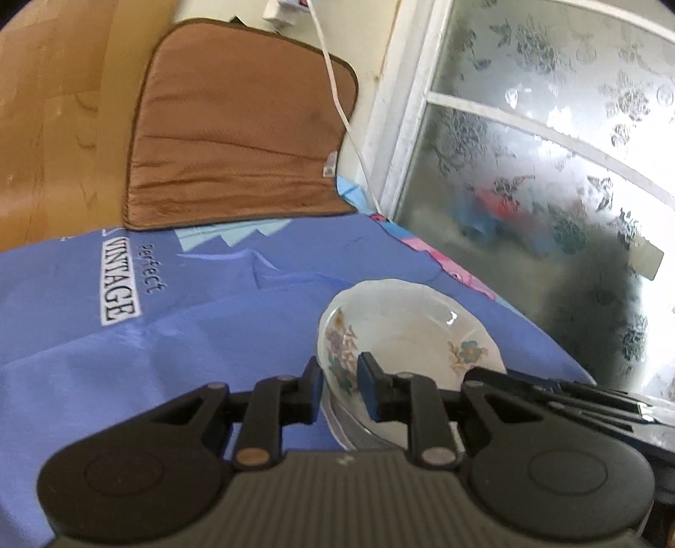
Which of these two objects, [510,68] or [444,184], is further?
[444,184]

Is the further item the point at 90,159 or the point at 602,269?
the point at 602,269

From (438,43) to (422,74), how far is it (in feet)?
0.27

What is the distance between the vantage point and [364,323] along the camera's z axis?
0.583ft

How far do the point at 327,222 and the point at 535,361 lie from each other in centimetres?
32.4

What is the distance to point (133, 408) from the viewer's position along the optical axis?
0.14 meters

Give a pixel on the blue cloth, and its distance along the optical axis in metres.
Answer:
(127, 346), 0.175 metres

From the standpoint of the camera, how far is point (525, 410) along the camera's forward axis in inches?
3.00

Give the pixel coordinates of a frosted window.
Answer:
[549, 169]

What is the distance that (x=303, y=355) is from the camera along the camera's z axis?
214mm

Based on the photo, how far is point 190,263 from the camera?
0.29m

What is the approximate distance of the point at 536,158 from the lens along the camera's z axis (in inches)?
15.91

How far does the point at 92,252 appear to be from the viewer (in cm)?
26.6

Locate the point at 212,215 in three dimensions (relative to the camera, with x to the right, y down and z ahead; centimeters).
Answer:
(-17.9, -9.8, 38.7)

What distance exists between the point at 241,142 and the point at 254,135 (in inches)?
0.91

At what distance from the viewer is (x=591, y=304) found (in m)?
0.38

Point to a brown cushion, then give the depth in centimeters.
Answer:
[236,139], 42.3 centimeters

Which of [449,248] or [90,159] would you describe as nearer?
[90,159]

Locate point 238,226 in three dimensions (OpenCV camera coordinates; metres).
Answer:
(-0.139, -0.081, 0.386)

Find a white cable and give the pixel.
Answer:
(337, 102)

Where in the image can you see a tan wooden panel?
[47, 127]

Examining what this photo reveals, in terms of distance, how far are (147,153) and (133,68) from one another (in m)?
0.13
